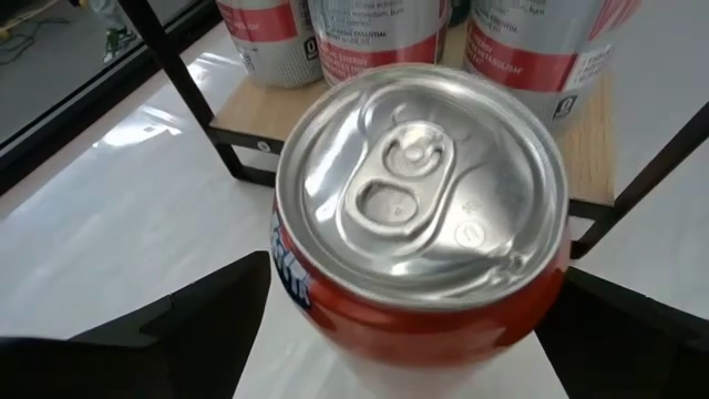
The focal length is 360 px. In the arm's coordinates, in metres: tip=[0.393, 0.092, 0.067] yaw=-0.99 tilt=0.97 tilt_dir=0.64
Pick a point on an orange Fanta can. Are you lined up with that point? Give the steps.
Orange Fanta can: pixel (421, 226)
Spot straight below the gripper: (390, 266)
Gap right in the image ≈ 0.005 m
Gap up in the image ≈ -0.014 m (as if seen from straight overhead; perspective puts the point's pixel above the landing spot)
Image right, in the arm's axes = (cos(yaw), sin(yaw)) = (cos(-0.99), sin(-0.99)) = (0.549, -0.836)
Image up, in the arm's axes = (-sin(yaw), cos(yaw)) = (0.836, 0.549)
Move = gap right · image right + gap up · image up = 0.005 · (0.549, -0.836) + (-0.014) · (0.836, 0.549) = (-0.009, -0.012) m
Goal = tip + move = (0.393, 0.092) + (-0.009, -0.012) = (0.384, 0.080) m
Distance to move = √((-0.009)² + (-0.012)²) = 0.015 m
Lined up (within 0.02 m)? 0.015 < 0.02, so yes
